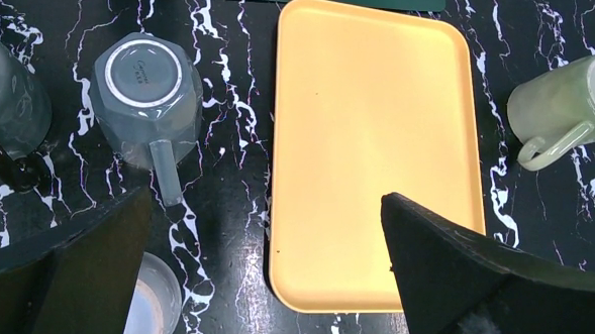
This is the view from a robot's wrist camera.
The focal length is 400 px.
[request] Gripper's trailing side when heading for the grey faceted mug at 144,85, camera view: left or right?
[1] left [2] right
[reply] [2] right
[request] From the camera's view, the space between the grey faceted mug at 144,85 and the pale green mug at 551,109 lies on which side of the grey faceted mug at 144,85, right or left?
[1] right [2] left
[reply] [1] right
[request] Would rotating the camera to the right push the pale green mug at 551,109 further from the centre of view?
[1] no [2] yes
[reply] [1] no
